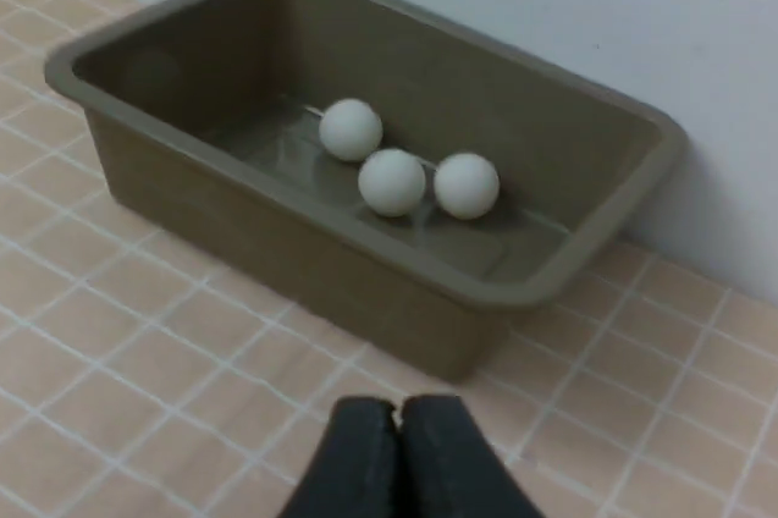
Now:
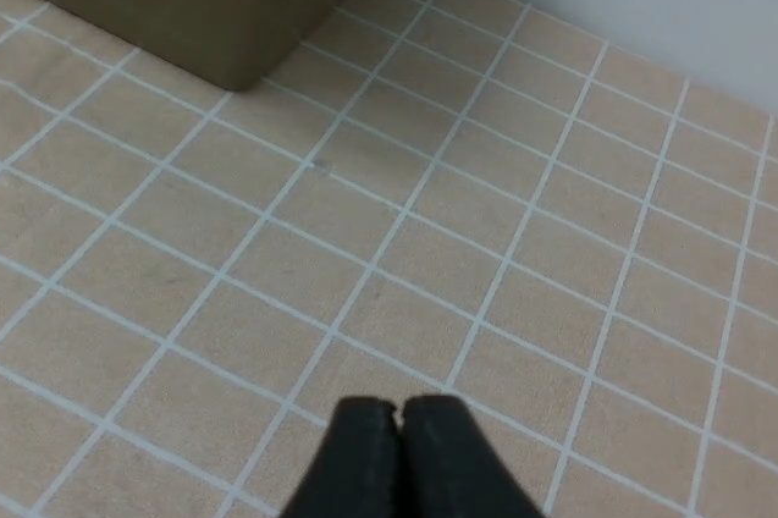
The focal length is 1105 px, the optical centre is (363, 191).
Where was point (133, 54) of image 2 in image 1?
[364, 348]
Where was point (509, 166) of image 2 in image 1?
[709, 459]
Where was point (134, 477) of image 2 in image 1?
out of view
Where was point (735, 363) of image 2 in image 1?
out of view
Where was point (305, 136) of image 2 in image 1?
[514, 427]
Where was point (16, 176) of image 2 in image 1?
[266, 469]
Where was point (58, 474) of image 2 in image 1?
out of view
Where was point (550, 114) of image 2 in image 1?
[749, 402]
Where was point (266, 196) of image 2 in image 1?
hidden
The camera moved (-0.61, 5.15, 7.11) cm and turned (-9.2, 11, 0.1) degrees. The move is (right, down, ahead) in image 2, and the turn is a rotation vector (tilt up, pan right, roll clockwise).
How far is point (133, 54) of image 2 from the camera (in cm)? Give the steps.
Match in image 1: (364, 348)
Lens distortion: small
With the camera's turn undone = (364, 348) rotated by (9.2, -11, -0.1) degrees = (150, 170)
Shift in y = 170 - 54 = 116 px
Pixels from centre = 170 - 191 = -21 px
Depth = (focal length · move down - pixels from centre · move ahead) / shift = (1105 · 5.15 - (-21) · 7.11) / 116 = (5690.75 - (-149.31)) / 116 = 5840.06 / 116 = 50.3 cm
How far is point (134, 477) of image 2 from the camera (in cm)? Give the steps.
Match in image 1: out of view, so can't triangulate
Estimated depth ≈ 35.4 cm
